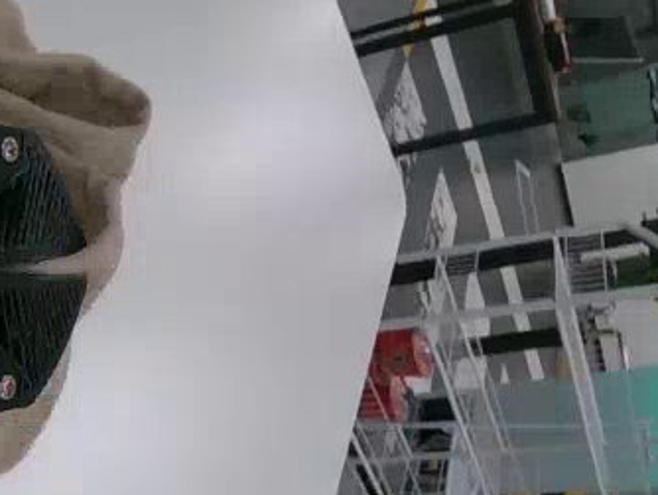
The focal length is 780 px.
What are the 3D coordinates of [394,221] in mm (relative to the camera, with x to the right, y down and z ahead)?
(83, -32, 972)

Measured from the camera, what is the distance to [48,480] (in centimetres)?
37.3

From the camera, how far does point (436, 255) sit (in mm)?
1812

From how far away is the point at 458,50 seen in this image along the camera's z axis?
19.926 ft

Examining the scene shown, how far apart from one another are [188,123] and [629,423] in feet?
7.374

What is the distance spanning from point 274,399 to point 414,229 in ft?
11.652

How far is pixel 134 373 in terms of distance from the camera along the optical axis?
1.471ft

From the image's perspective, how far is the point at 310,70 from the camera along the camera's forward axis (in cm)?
79.5

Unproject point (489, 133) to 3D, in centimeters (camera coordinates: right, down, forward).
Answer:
(44.0, -31.3, 212.8)

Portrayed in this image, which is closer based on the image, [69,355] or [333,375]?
[69,355]

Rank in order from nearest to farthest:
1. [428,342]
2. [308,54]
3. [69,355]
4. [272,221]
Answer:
[69,355] → [272,221] → [308,54] → [428,342]

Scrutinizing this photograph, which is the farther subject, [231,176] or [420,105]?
[420,105]

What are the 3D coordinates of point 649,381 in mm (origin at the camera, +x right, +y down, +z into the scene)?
(1108, 466, 2651)

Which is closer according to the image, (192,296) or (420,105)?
(192,296)

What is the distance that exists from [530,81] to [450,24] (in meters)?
0.258

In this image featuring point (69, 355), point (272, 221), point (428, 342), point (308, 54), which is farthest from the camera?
point (428, 342)

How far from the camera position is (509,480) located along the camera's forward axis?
2496 millimetres

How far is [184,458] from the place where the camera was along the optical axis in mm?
475

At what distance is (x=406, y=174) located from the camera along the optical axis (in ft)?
13.587

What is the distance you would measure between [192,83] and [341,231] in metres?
0.271

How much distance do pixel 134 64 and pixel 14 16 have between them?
0.480 feet

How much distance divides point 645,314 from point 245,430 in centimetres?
946.3

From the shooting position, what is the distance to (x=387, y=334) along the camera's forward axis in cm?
176.9
